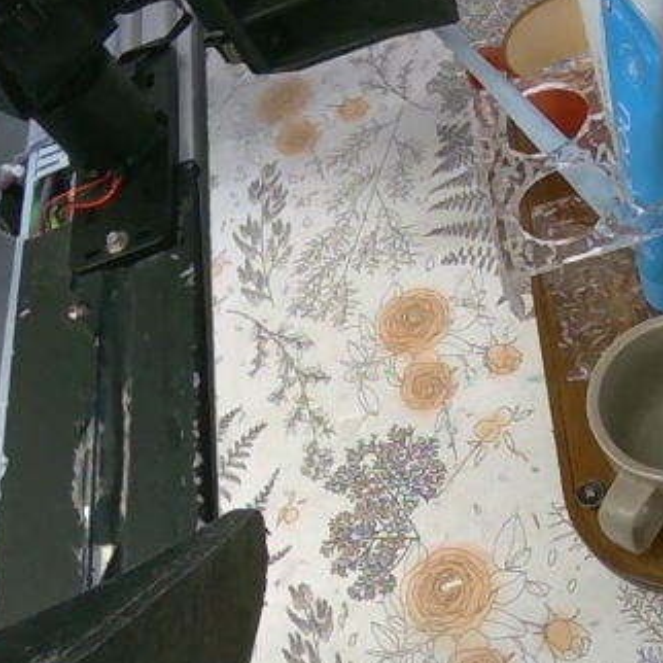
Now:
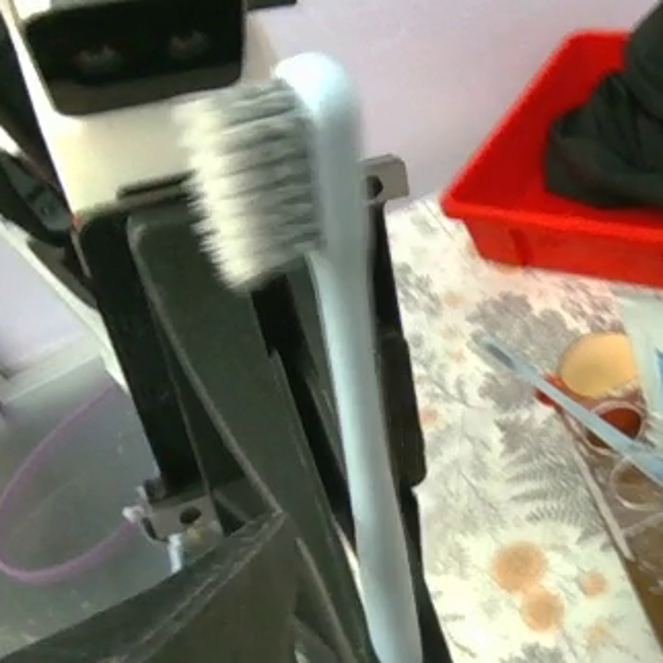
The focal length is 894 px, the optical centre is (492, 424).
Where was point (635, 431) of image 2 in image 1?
[575, 129]
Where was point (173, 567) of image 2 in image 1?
[13, 266]
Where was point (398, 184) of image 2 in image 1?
out of view
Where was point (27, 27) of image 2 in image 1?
out of view
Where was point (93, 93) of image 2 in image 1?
out of view
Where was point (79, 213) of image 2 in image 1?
out of view
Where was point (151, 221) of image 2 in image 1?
out of view
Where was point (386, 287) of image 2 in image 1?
moved
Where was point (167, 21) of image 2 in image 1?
moved
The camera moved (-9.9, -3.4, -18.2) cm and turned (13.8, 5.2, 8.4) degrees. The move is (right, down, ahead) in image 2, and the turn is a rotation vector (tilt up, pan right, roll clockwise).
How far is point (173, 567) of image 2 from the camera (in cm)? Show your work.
Same point in image 1: (13, 266)
Lens distortion: small
Without the rotation = (13, 266) rotated by (-13.8, -5.2, -8.4) degrees = (-98, 561)
Parallax in x = -98 − 173 = -271 px
Pixels from centre = -98 − 492 = -590 px
Depth = (focal length × move right − pixels from centre × move ahead) ÷ parallax = (894 × (-9.9) − (-590) × (-18.2)) ÷ (-271) = (-8850.6 − 10738) ÷ (-271) = -19588.6 ÷ (-271) = 72.3 cm
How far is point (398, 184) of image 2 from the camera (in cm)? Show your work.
Same point in image 1: out of view, so can't triangulate
Depth ≈ 22.1 cm
